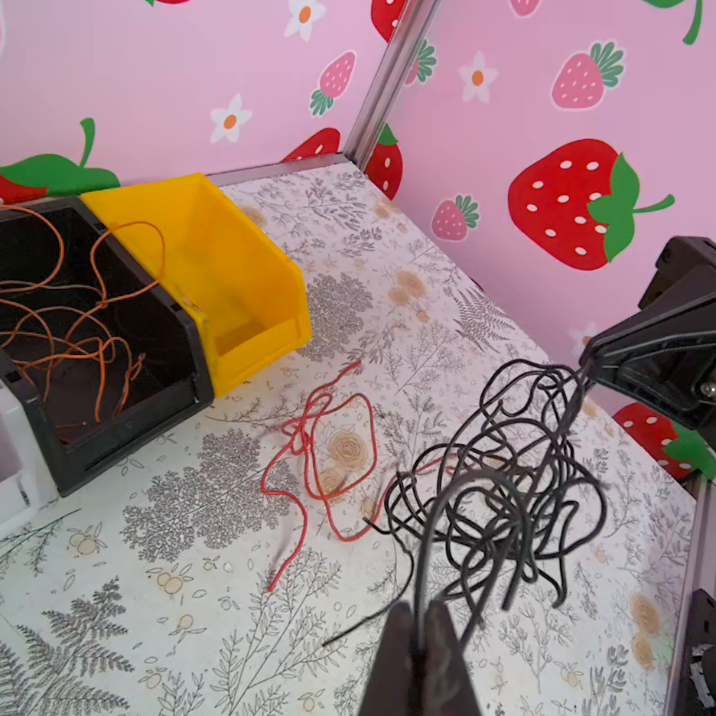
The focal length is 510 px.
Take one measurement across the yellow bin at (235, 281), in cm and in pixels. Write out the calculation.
Physical size ≈ 18.6 cm
Edge pixels: (156, 183), (276, 359)
Size in the image = √((276 - 156)² + (359 - 183)²) = 213 px
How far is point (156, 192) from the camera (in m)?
0.47
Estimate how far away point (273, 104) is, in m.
0.67
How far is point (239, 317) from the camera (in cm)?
51.7
